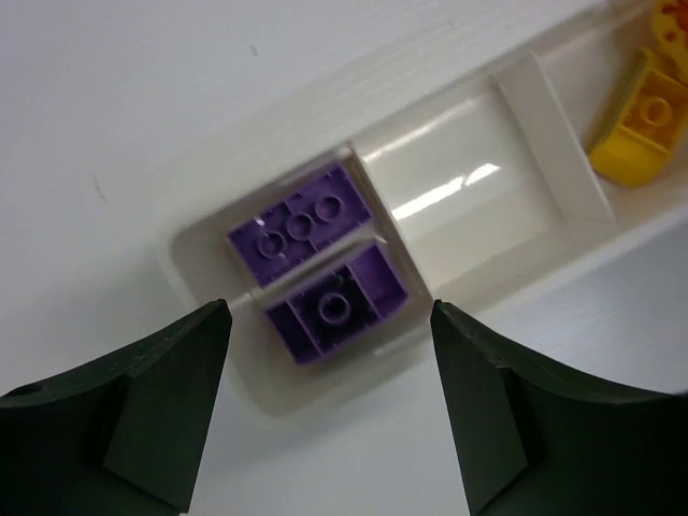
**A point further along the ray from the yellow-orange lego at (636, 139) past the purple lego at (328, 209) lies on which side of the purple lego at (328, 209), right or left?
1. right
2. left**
2. left

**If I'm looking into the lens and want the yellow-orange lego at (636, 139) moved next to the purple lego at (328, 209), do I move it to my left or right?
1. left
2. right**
2. right

